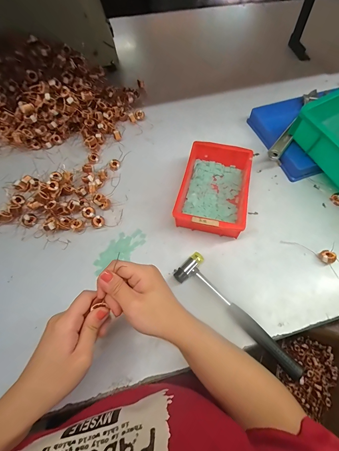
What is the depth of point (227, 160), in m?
0.447
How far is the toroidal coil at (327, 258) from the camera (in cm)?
42.4
